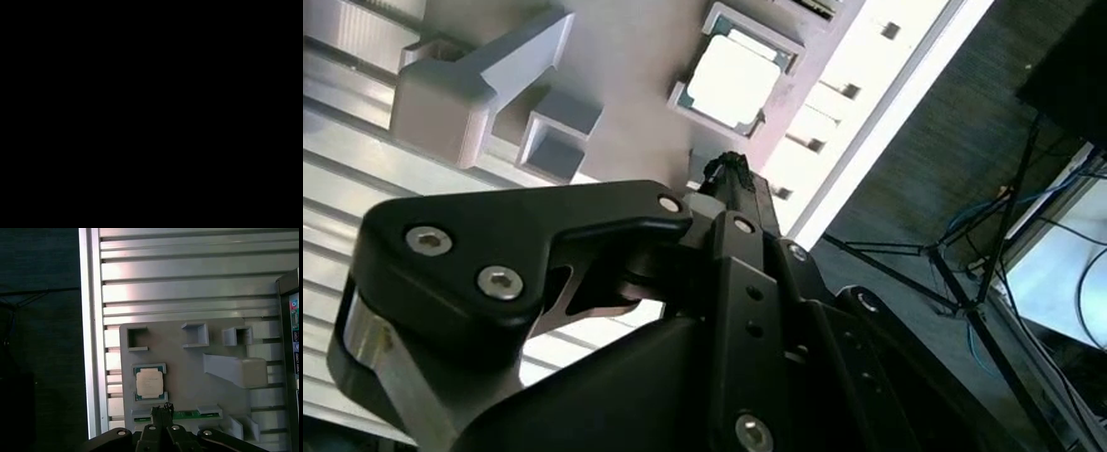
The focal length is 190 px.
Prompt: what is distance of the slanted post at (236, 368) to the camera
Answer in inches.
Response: 7.3 inches.

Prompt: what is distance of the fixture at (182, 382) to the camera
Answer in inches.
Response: 12.5 inches.

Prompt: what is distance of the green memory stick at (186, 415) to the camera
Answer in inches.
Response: 11.8 inches.

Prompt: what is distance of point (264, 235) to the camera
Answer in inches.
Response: 13.0 inches.

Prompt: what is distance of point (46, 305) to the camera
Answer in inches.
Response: 45.8 inches.

